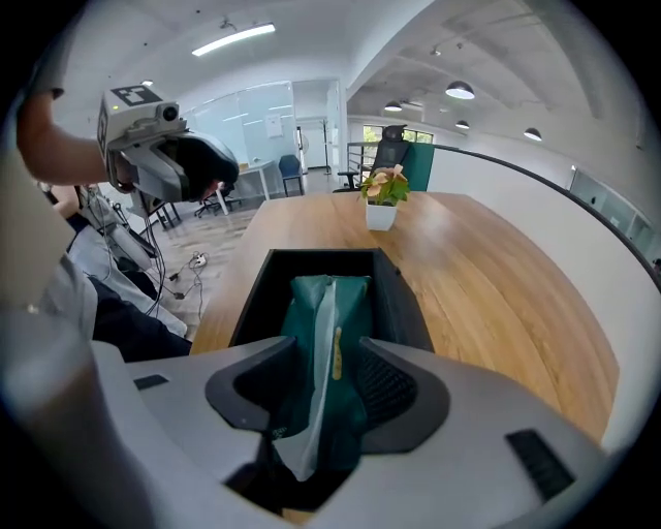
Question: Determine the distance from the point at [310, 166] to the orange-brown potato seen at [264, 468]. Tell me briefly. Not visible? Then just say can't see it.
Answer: can't see it

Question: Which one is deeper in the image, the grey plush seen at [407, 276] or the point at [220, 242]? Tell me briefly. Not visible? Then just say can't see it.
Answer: can't see it

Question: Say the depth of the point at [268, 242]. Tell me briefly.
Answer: Along the camera's viewing axis, the point at [268, 242] is 36 centimetres out.

